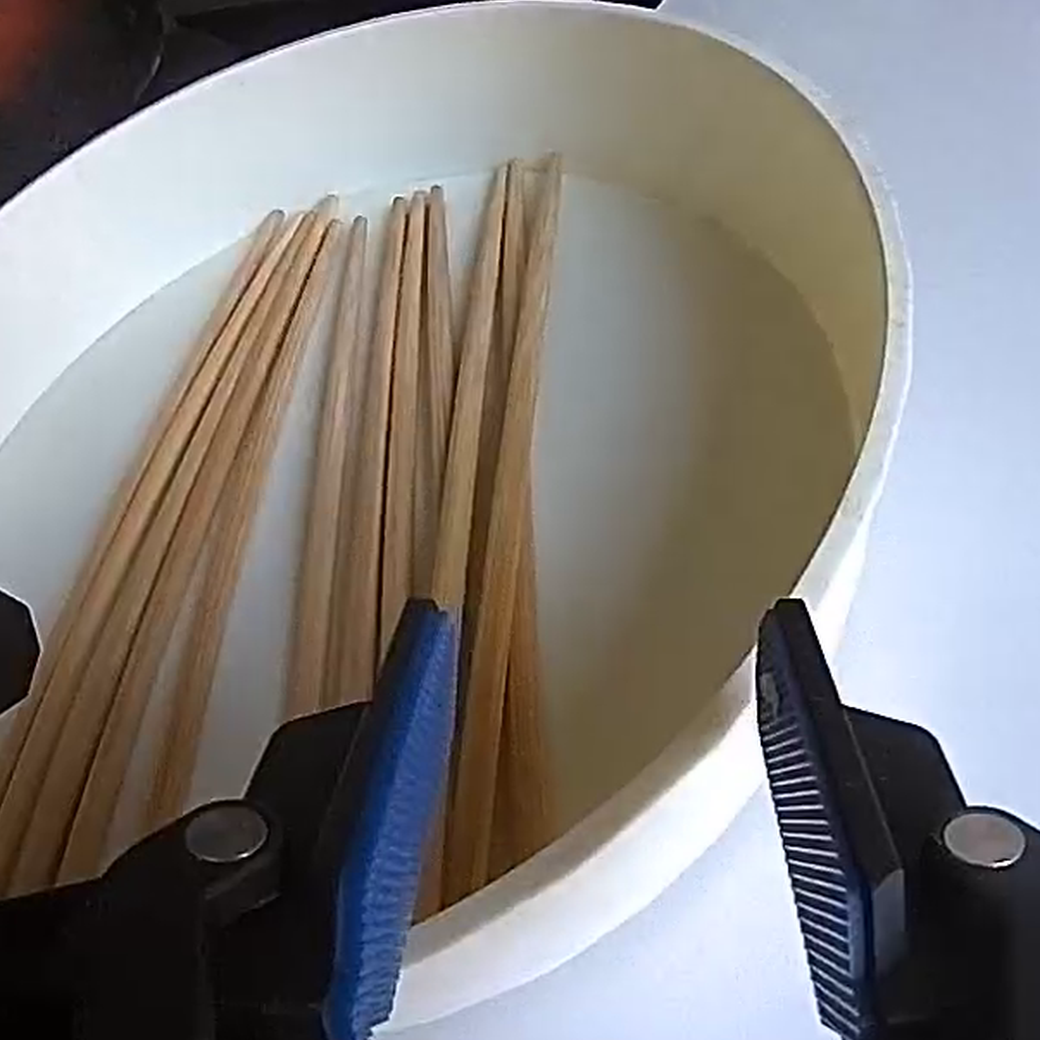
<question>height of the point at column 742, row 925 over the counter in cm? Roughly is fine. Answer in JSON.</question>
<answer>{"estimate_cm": 0}</answer>
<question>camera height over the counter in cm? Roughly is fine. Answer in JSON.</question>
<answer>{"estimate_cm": 21}</answer>
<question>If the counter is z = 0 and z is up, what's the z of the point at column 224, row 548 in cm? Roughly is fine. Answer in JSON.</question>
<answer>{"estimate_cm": 3}</answer>
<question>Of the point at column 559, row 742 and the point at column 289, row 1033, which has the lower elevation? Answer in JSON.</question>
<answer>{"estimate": "point at column 559, row 742"}</answer>
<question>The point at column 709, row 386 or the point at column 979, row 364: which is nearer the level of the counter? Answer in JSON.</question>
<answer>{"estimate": "point at column 979, row 364"}</answer>
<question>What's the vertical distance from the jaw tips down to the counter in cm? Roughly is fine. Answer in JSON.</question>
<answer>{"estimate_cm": 9}</answer>
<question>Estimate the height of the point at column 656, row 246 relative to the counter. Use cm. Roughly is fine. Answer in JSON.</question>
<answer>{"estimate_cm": 3}</answer>
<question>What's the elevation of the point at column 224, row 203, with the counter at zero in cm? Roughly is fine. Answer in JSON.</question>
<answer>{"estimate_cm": 4}</answer>
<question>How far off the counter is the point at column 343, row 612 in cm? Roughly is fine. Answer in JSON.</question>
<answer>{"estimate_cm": 3}</answer>
